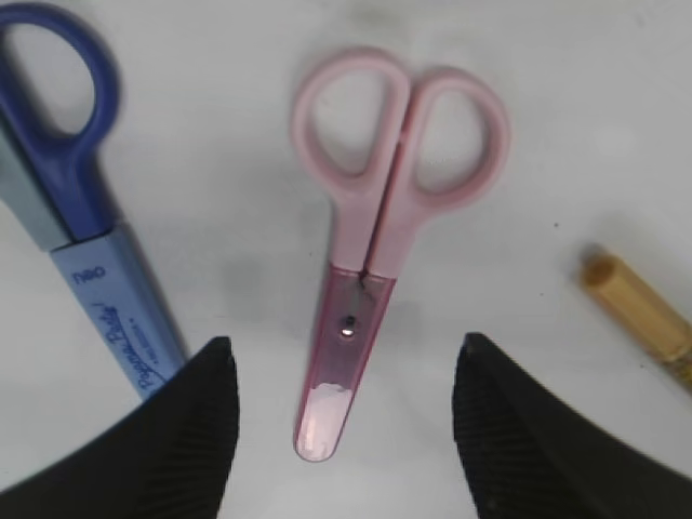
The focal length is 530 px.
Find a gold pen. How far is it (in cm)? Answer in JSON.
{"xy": [638, 314], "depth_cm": 14.0}
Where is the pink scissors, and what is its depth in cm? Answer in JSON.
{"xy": [373, 216], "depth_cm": 13.3}
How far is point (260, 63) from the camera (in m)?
0.12
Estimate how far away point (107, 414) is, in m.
0.17
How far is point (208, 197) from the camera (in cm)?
13.6
